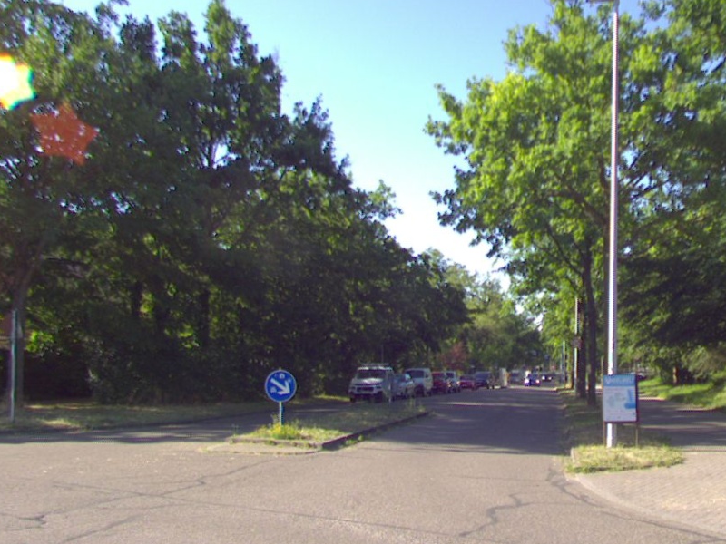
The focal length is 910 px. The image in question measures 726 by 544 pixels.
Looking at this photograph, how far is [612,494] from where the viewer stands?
1161cm

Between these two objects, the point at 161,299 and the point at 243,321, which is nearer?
the point at 161,299

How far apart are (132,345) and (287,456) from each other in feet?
48.2

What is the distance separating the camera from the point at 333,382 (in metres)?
48.0

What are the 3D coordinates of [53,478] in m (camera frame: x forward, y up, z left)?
(12.45, -2.70, 4.10)

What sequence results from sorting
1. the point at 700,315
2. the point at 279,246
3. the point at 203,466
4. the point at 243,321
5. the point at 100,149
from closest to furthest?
the point at 203,466
the point at 100,149
the point at 700,315
the point at 243,321
the point at 279,246

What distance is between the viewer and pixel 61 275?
108ft

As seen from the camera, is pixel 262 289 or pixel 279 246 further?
pixel 279 246

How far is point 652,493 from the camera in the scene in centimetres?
1151

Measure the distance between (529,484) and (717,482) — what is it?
8.85ft

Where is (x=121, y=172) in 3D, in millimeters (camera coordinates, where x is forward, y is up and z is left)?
(25233, 2527, 6395)

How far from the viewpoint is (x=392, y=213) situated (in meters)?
49.0

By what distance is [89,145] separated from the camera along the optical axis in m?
25.2

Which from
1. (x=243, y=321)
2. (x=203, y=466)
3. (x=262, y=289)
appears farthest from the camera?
(x=243, y=321)

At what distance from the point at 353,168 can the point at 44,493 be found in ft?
92.8

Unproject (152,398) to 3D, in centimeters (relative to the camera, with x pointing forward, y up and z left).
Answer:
(3112, -416, 700)

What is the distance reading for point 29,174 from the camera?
2580cm

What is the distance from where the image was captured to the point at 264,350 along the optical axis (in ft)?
145

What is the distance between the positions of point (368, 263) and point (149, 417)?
16.4 m

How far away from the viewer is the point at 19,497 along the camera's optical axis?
10.7m

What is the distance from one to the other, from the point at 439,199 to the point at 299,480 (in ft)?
38.5

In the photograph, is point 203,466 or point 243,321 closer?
point 203,466

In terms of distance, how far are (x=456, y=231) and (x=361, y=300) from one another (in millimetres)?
26540
